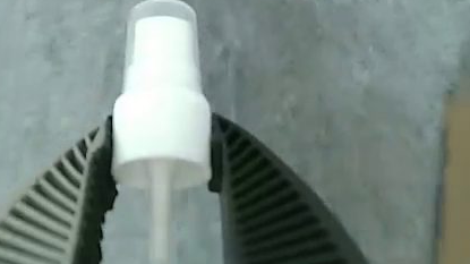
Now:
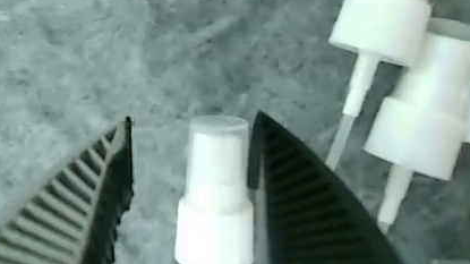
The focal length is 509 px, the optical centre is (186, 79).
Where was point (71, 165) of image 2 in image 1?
on the gripper
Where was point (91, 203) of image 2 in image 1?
on the gripper
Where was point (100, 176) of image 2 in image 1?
on the gripper
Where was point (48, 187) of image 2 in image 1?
on the gripper
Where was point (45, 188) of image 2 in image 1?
on the gripper
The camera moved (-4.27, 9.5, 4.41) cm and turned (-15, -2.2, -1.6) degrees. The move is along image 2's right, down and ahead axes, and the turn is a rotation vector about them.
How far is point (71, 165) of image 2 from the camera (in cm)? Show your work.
In image 1: it moves with the camera, so can't triangulate
Estimated depth ≈ 11.0 cm
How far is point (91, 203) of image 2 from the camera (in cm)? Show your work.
In image 1: it moves with the camera, so can't triangulate
Estimated depth ≈ 10.0 cm
